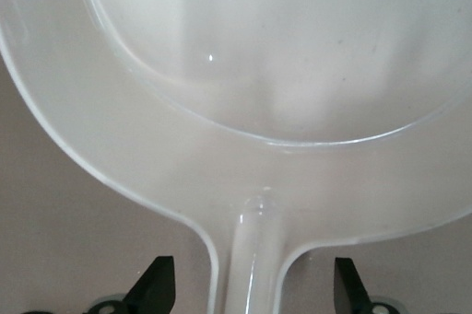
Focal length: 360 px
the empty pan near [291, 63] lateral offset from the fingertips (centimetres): right by 1.8
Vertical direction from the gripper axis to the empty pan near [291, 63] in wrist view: up
